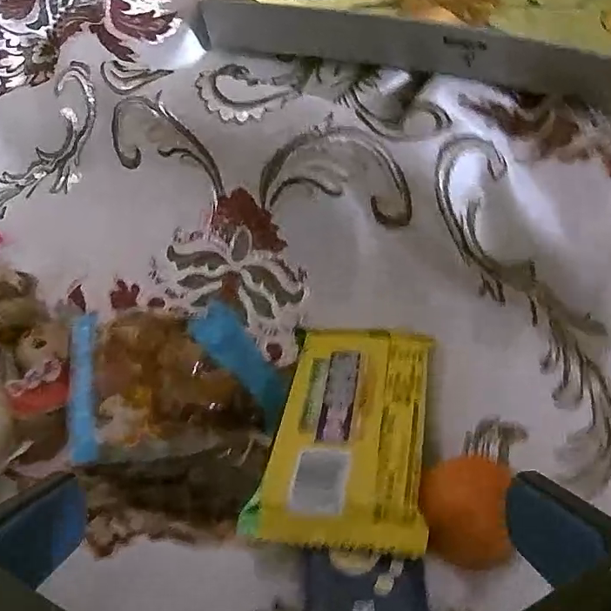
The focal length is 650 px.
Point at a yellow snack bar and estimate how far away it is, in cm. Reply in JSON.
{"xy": [339, 484], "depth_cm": 20.0}
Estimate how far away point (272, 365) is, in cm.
27.8
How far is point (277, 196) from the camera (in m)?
0.282
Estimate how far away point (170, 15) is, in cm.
38.4
